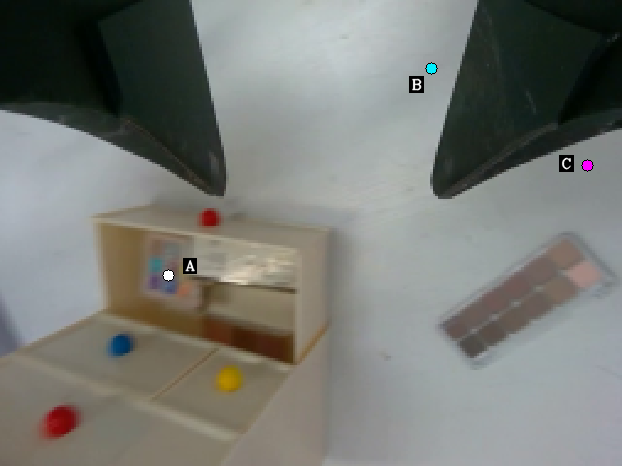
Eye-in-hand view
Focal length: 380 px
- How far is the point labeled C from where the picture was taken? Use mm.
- 275 millimeters.
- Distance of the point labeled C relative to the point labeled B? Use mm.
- 135 millimeters.
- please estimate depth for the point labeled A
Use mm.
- 412 millimeters.
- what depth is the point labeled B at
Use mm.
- 292 millimeters.
